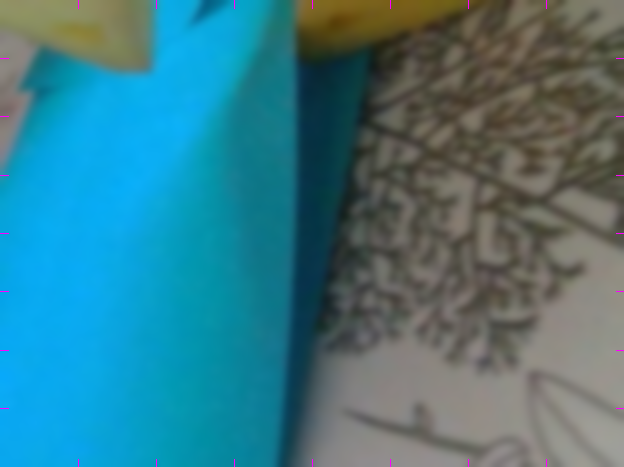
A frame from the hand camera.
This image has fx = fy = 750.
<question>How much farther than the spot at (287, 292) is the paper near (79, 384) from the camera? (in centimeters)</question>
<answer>2.1 cm</answer>
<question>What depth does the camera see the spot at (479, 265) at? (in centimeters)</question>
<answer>6.9 cm</answer>
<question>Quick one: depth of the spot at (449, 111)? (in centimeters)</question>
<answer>7.9 cm</answer>
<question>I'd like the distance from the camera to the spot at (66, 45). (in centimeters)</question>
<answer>8.3 cm</answer>
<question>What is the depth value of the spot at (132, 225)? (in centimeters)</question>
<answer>11.1 cm</answer>
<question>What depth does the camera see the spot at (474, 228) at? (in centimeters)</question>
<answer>7.1 cm</answer>
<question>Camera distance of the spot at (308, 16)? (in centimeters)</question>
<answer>8.4 cm</answer>
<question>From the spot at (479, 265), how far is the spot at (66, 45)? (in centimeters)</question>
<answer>5.0 cm</answer>
